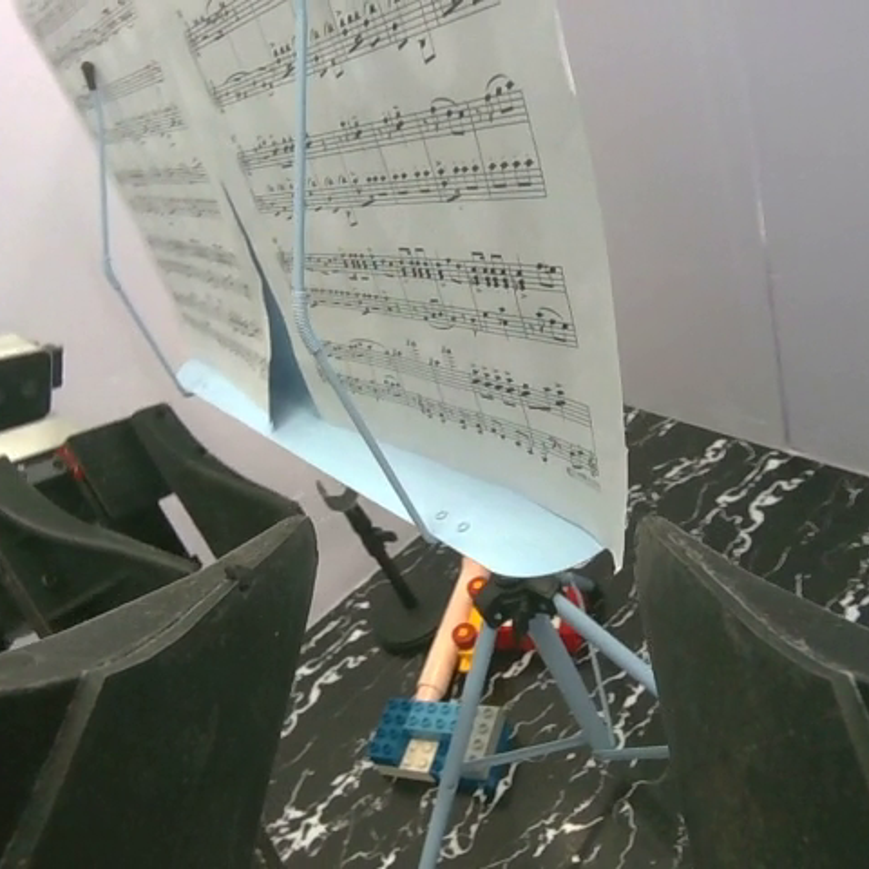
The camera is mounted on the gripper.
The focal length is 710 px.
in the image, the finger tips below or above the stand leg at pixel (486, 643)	above
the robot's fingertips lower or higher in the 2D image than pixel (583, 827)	higher
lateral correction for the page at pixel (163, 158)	left 16.3 cm
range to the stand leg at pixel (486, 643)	49.4 cm
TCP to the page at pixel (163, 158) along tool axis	26.5 cm
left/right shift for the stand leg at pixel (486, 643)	right 0.5 cm
